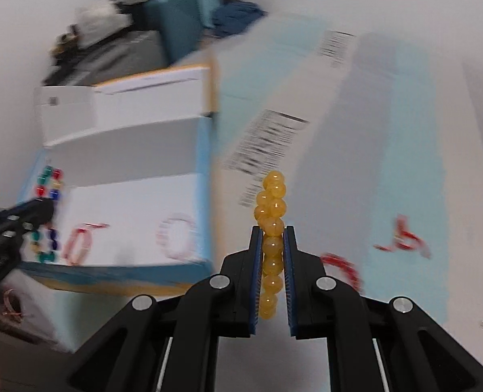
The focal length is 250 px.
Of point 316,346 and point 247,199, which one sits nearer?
point 316,346

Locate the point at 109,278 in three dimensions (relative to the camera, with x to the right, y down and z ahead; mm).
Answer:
(-159, 100, 255)

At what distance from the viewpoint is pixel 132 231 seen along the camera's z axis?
0.387m

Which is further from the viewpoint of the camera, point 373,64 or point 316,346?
point 373,64

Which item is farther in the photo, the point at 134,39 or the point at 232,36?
the point at 232,36

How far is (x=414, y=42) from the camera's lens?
698 mm

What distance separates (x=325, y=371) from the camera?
0.237 m

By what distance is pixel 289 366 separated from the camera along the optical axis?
0.249 m

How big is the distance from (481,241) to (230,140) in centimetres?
53.3

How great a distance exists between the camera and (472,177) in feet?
1.188

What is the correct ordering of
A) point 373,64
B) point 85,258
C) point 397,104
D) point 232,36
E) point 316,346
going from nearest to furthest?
point 316,346 < point 85,258 < point 397,104 < point 373,64 < point 232,36

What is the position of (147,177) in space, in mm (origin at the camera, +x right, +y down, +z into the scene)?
(-182, -32, 454)

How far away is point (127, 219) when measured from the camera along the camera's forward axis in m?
0.402

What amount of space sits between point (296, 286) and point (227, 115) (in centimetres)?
53.3

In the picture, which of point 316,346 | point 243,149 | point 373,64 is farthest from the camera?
point 373,64

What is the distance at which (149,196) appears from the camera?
429mm

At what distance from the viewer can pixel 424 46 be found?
679 millimetres

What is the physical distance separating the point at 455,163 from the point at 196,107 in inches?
24.67

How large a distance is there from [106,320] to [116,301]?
0.119 feet

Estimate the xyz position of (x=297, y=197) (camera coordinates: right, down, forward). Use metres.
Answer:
(0.091, 0.003, 0.398)

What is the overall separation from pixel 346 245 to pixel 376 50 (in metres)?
0.775

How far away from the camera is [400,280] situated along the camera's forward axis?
0.935 feet

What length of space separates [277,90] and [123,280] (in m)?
0.565
